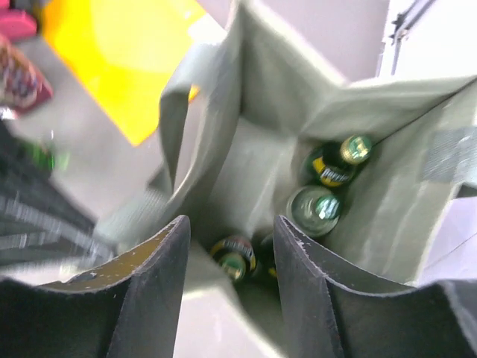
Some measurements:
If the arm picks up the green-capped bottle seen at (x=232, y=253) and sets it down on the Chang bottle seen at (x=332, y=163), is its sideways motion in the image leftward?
No
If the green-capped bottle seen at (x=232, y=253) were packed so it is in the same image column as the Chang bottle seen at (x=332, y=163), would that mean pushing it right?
Yes
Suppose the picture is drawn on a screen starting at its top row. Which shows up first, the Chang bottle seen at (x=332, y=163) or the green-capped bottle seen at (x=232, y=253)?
The Chang bottle
